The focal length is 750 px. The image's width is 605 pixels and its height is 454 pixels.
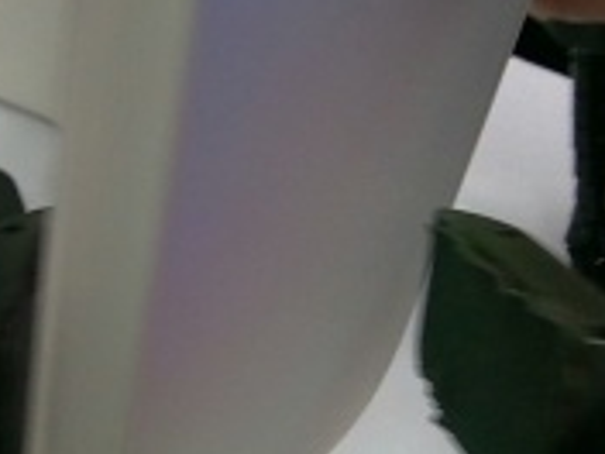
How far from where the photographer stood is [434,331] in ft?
0.347

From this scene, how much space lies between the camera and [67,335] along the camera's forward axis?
7.4cm

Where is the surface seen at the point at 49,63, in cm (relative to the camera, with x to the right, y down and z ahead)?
(-10.5, -6.8, 29.8)

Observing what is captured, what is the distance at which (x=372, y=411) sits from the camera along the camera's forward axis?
0.274m

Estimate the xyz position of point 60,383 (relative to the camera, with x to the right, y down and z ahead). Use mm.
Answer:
(-26, 17, 77)

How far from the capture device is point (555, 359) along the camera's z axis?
0.266ft

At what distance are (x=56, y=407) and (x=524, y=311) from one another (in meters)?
0.052

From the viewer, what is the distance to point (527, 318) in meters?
0.085

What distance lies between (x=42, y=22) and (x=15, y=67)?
3.0 centimetres

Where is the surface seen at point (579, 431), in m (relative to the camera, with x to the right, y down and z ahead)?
(0.028, 0.021, 0.082)

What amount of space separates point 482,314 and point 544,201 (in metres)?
0.322

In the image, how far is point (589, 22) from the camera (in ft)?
0.628

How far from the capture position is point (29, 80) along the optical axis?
0.308m

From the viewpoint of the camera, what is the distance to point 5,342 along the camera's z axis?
0.072 meters

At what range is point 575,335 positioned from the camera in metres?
0.080
